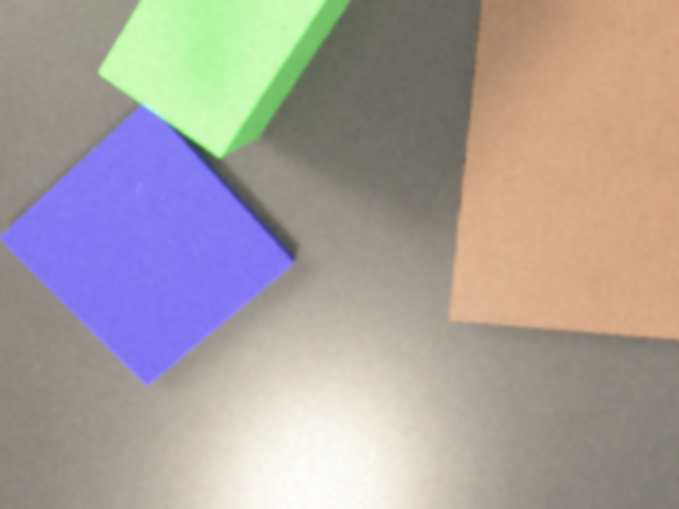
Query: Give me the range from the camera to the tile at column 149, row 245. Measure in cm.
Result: The tile at column 149, row 245 lies at roughly 17.7 centimetres from the camera.
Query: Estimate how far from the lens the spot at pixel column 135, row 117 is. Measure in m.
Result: Relative to the camera, the spot at pixel column 135, row 117 sits at a depth of 0.170 metres.
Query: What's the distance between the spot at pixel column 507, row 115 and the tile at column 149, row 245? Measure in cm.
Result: Going straight from the spot at pixel column 507, row 115 to the tile at column 149, row 245 covers 8.5 centimetres.
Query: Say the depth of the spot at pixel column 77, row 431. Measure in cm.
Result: The range from the camera to the spot at pixel column 77, row 431 is 19.6 centimetres.
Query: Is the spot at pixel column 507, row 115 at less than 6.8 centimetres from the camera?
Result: no
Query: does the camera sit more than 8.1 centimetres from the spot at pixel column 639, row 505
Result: yes
